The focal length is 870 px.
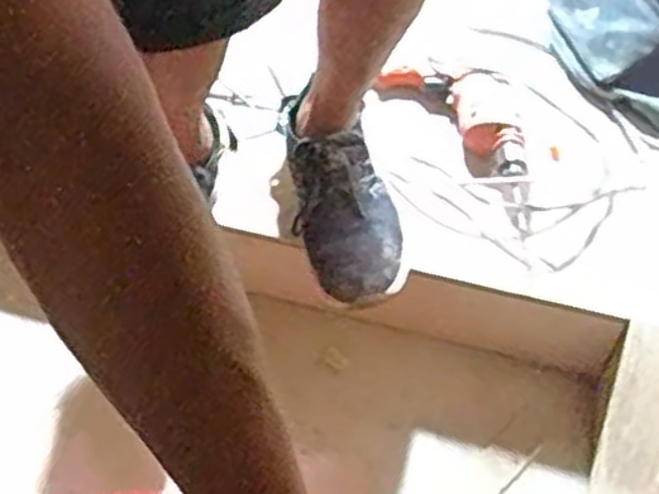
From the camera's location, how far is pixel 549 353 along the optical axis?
0.992 meters

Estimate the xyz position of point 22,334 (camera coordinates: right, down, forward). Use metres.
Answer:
(-0.373, 0.105, 1.043)

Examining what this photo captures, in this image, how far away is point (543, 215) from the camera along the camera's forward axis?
0.998m

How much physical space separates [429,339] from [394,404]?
0.305 feet

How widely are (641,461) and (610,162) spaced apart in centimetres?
37.0

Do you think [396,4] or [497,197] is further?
[497,197]

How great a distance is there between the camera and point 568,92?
1.131 meters

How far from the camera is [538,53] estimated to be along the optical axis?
45.52 inches

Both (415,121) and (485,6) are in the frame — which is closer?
(415,121)

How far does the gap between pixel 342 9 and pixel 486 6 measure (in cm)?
44.0

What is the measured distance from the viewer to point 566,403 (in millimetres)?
993

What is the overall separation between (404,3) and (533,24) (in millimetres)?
435

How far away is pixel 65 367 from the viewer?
1015 mm

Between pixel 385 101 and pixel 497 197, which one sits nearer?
pixel 497 197

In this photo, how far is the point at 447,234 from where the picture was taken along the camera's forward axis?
39.74 inches

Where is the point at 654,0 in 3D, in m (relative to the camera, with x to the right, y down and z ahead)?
(0.413, -0.314, 1.105)

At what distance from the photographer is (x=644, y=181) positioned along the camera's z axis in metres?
1.047

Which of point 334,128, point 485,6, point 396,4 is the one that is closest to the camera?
point 396,4

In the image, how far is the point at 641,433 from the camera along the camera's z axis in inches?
33.57

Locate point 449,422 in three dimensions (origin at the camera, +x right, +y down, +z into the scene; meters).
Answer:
(0.142, 0.207, 1.046)

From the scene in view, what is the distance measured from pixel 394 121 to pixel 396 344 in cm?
27.6

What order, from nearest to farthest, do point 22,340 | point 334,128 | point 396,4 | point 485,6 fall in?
point 396,4
point 334,128
point 22,340
point 485,6

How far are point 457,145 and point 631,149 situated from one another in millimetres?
211
